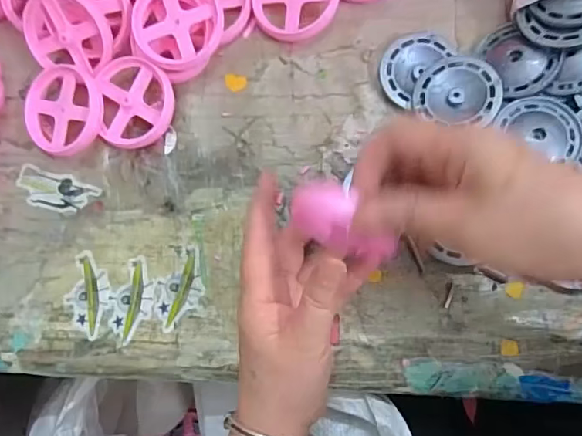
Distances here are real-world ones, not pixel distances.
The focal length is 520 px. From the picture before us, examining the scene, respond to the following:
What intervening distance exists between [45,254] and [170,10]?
0.198 m

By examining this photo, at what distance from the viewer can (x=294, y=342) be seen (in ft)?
0.923

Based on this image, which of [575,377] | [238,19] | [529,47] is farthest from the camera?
[238,19]

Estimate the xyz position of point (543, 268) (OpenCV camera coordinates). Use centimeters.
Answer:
(10.4, 2.2, 21.0)

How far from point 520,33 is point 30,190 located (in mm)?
369

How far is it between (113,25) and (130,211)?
136mm

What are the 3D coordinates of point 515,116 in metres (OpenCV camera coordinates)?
(0.152, -0.066, 0.354)

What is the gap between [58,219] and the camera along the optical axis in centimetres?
38.7

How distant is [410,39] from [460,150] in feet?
0.606

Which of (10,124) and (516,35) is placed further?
(10,124)

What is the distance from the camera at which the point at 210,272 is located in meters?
0.366

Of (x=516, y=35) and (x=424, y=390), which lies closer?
(x=424, y=390)

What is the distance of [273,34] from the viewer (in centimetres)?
40.0

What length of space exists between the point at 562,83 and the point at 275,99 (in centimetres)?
19.7

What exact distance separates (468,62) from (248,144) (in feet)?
0.543

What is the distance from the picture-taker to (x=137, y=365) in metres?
0.353

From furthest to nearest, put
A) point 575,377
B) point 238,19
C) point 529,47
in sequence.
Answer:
point 238,19, point 529,47, point 575,377

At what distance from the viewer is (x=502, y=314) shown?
334mm

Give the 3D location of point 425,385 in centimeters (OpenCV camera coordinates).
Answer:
(9.0, 11.2, 33.2)

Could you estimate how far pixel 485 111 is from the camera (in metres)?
0.354

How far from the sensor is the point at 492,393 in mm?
328

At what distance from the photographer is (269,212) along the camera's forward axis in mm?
314

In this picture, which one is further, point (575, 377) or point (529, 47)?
point (529, 47)
